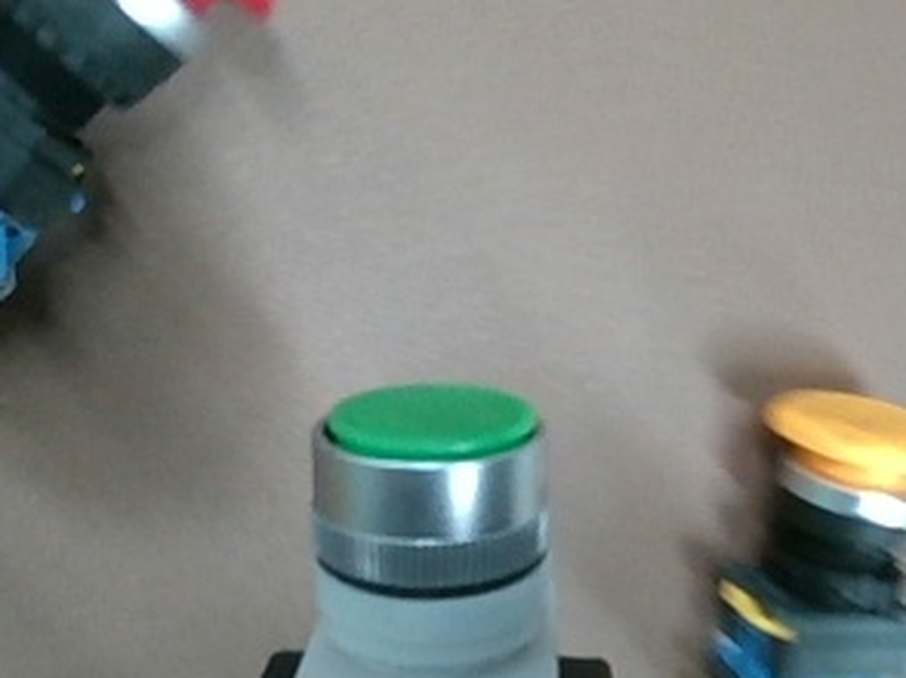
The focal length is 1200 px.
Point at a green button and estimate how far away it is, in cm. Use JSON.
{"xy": [417, 420], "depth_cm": 13.4}
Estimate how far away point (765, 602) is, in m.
0.24
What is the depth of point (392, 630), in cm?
12.9
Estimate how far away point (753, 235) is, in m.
0.24
